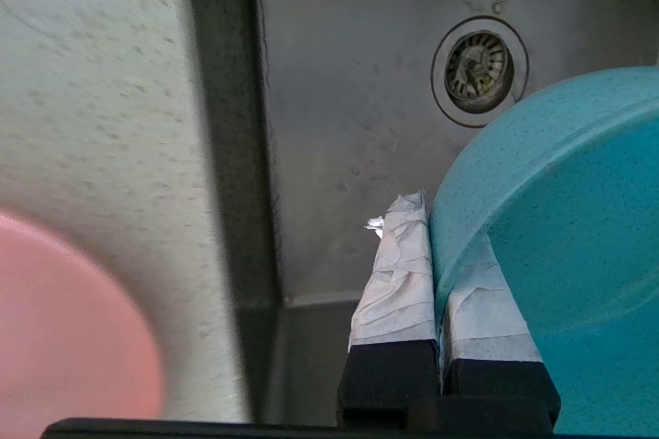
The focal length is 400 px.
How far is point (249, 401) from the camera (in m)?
0.28
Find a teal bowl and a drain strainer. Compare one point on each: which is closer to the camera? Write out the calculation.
Teal bowl: at (609, 246), depth ~ 17.5 cm
Drain strainer: at (477, 64), depth ~ 45.3 cm
Compare the depths: 17.5 < 45.3
Answer: teal bowl
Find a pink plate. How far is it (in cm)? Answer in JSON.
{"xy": [56, 319], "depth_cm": 21.1}
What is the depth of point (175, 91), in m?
0.20
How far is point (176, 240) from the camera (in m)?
0.22
